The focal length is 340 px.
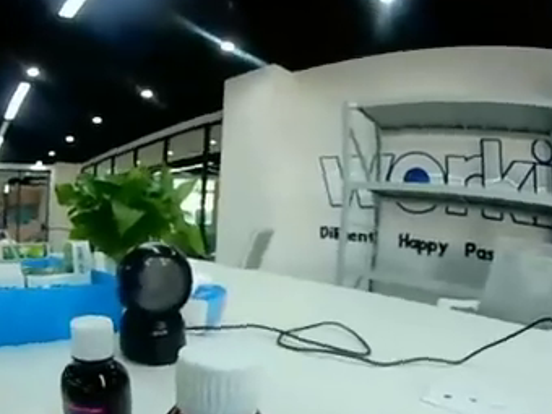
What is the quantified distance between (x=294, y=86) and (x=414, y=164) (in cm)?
145.7

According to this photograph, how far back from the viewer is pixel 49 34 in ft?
8.377

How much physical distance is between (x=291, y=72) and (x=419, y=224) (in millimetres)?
1952

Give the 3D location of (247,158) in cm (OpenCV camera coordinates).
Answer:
(-26.6, -48.3, 337.5)

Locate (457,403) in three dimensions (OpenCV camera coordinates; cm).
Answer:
(20.5, 18.8, 28.6)

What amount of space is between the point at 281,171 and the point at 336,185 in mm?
546

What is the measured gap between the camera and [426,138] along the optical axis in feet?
8.100

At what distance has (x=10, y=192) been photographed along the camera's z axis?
5.057 m

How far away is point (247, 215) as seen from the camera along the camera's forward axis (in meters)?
3.316

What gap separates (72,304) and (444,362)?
1.699 ft

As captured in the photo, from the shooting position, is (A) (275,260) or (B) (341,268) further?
(A) (275,260)

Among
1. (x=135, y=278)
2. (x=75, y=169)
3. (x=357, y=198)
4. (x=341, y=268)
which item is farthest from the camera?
(x=75, y=169)

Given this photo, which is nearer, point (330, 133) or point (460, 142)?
point (460, 142)

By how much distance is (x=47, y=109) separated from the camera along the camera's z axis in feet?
14.175

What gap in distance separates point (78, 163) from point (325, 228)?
589.5 cm

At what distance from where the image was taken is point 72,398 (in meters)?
0.151

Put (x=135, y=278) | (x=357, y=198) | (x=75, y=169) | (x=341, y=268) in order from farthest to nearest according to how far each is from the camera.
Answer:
(x=75, y=169) > (x=357, y=198) > (x=341, y=268) > (x=135, y=278)

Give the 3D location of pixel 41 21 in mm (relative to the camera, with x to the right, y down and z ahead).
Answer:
(-1954, -1894, 2306)

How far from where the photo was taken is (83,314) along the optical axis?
0.387 metres

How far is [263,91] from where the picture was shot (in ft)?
10.854

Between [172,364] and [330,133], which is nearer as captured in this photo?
[172,364]

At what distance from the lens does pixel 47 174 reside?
5817 mm

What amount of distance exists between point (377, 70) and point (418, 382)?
9.558 feet
